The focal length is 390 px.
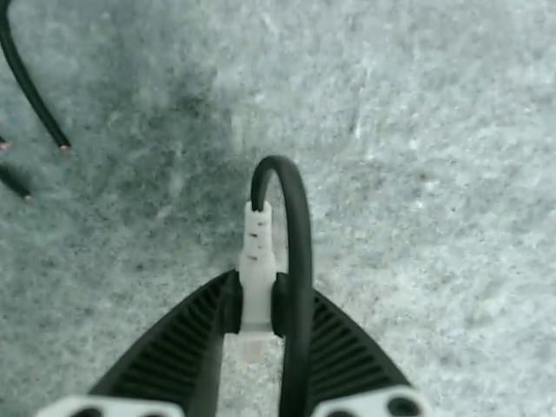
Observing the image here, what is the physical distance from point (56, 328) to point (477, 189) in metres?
0.17

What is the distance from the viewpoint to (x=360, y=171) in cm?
14.8

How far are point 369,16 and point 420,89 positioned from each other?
3.3 cm

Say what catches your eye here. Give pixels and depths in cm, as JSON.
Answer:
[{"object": "white plug", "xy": [257, 252], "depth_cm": 12.0}]

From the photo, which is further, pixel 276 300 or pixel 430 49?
pixel 430 49

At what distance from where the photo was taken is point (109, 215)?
0.498ft

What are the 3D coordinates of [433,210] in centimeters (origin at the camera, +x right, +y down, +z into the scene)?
(5.5, 0.1, 14.7)

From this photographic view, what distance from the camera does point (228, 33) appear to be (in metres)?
0.15

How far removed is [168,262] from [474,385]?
0.13 meters

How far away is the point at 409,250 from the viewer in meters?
0.15

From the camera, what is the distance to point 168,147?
14.9cm

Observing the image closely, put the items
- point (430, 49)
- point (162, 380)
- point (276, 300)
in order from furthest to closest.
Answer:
1. point (430, 49)
2. point (276, 300)
3. point (162, 380)

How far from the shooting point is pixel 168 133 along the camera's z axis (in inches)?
5.86

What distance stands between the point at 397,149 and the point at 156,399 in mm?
114

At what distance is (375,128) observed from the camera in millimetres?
147

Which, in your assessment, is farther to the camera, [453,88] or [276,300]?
[453,88]

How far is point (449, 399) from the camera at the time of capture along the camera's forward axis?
0.15 metres

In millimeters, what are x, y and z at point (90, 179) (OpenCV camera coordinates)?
(-76, -11, 151)
